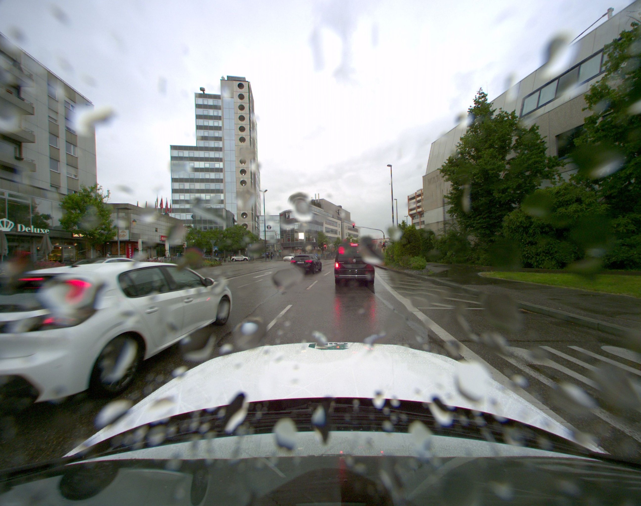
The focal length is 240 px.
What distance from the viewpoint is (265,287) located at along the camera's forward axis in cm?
1067

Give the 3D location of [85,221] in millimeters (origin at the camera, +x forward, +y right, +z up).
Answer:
(23503, -23489, 2927)

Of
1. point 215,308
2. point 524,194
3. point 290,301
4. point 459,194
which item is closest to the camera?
point 215,308

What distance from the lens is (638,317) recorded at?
16.0 feet

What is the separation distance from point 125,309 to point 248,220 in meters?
78.9

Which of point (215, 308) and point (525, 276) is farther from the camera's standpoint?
point (525, 276)

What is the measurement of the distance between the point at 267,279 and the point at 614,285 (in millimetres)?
13987

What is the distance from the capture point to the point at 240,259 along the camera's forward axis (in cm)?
5401

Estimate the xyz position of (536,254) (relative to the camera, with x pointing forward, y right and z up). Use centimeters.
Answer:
(1413, 1247, -17)

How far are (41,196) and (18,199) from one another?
220cm

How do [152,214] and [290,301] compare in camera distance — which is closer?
[290,301]

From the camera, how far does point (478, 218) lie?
1808 centimetres

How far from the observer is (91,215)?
23.0 meters

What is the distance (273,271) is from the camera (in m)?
19.6

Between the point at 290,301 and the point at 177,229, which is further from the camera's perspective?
the point at 177,229

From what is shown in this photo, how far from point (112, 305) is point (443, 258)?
83.4ft

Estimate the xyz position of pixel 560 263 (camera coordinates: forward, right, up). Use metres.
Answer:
(13.20, 12.94, -0.67)

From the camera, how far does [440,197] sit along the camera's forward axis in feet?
93.4

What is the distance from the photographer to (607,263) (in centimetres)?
1226

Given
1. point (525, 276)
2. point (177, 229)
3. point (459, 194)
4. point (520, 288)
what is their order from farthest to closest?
point (177, 229) > point (459, 194) > point (525, 276) > point (520, 288)

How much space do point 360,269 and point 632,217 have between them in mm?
12153

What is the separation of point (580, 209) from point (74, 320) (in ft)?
56.3

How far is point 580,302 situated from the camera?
6.25 metres
